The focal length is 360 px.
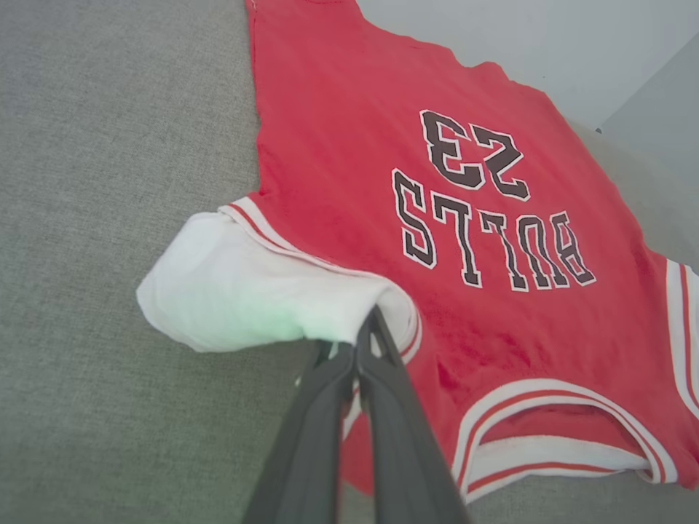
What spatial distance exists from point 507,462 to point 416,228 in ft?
0.441

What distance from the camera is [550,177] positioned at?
28.3 cm

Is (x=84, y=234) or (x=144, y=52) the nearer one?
(x=84, y=234)

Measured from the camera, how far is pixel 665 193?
1.091ft

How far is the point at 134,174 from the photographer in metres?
0.184

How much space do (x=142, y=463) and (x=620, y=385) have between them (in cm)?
26.4

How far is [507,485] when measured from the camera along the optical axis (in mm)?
176

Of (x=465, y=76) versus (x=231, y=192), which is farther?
(x=465, y=76)

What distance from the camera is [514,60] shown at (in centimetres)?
58.2

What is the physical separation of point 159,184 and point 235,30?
0.533 feet

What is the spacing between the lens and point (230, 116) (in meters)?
0.220

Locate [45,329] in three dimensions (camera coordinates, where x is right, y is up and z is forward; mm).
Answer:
(-124, -28, 145)

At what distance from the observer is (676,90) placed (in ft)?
1.981

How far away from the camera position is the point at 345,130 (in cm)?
23.9

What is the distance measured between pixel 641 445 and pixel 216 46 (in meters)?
0.376

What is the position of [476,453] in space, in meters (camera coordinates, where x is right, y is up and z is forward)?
(0.062, -0.094, 0.172)

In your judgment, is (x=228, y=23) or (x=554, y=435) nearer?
(x=554, y=435)

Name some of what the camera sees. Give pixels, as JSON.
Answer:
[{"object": "white sleeve", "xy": [237, 290]}]
